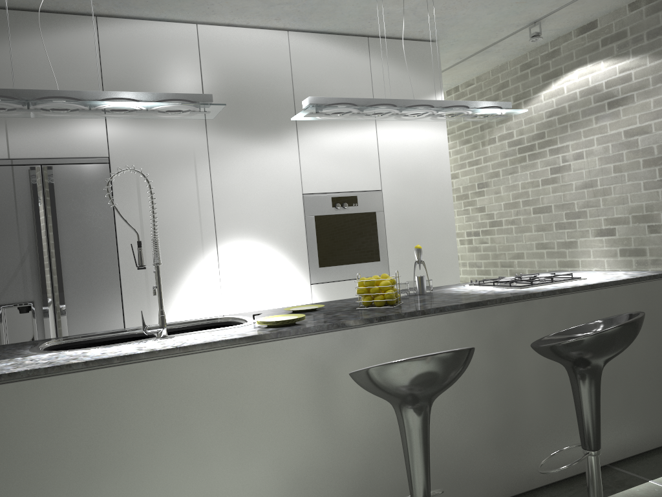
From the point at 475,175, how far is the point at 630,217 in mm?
1995

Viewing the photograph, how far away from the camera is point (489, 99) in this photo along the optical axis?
6.08 meters

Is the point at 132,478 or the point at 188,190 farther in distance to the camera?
the point at 188,190

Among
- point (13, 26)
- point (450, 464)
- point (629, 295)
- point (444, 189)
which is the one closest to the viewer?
point (450, 464)

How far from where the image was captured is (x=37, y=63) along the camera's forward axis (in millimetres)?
3700

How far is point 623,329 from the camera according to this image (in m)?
2.15

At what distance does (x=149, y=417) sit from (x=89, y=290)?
191cm

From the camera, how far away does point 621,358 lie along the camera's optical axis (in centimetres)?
311

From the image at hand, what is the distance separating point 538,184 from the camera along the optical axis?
555 centimetres

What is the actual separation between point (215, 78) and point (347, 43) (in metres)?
1.15

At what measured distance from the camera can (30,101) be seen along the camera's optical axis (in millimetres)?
2469

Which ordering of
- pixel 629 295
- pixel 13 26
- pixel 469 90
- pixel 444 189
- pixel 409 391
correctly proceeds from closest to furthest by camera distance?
1. pixel 409 391
2. pixel 629 295
3. pixel 13 26
4. pixel 444 189
5. pixel 469 90

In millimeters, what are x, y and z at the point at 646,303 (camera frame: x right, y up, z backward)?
(1759, -305, -3200)

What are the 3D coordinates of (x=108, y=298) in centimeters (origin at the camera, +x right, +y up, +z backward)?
(-147, -33, -379)

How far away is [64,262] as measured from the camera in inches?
145

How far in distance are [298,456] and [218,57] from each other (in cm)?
299

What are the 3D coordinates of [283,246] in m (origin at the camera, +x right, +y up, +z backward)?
(-0.36, 0.02, -4.34)

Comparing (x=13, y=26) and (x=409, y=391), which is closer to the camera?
(x=409, y=391)

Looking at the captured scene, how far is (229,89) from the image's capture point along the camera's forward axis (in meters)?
4.21

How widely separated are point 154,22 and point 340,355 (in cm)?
287

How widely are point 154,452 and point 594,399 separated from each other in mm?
1739

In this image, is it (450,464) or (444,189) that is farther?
(444,189)

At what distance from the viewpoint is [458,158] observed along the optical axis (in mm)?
6641
